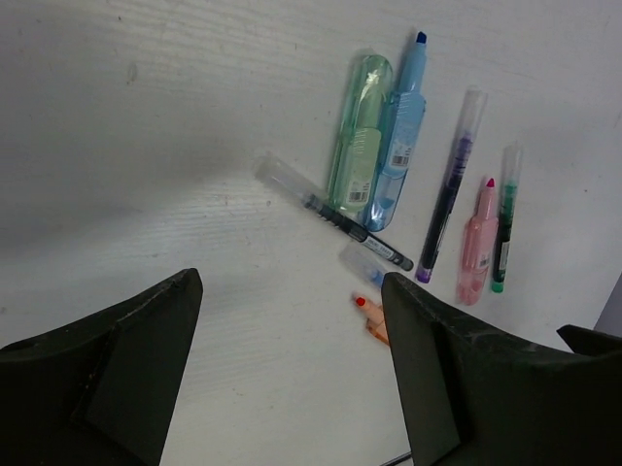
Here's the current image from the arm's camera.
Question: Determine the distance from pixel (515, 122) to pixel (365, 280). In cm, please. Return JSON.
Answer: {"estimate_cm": 16.5}

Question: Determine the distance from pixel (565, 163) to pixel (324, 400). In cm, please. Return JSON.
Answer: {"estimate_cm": 29.6}

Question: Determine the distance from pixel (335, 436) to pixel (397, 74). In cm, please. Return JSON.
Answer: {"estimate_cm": 29.5}

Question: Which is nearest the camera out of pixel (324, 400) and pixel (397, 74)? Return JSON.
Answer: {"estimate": "pixel (397, 74)"}

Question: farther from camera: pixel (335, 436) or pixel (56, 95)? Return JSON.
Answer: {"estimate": "pixel (335, 436)"}

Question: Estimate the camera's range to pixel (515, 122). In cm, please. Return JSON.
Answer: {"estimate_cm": 28.4}

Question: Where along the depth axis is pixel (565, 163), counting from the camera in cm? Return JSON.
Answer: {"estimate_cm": 33.9}

